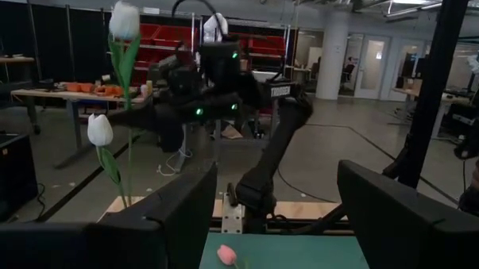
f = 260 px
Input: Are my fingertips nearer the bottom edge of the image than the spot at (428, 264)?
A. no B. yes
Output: A
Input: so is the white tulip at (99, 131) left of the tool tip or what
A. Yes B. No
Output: A
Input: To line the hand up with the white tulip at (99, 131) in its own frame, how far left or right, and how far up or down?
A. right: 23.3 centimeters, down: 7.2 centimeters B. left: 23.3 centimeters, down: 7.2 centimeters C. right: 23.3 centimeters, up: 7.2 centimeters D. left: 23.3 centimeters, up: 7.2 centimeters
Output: B
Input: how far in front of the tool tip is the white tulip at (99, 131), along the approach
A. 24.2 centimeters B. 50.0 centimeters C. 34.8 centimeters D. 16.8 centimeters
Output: A
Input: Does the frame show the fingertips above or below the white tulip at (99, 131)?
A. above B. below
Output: B
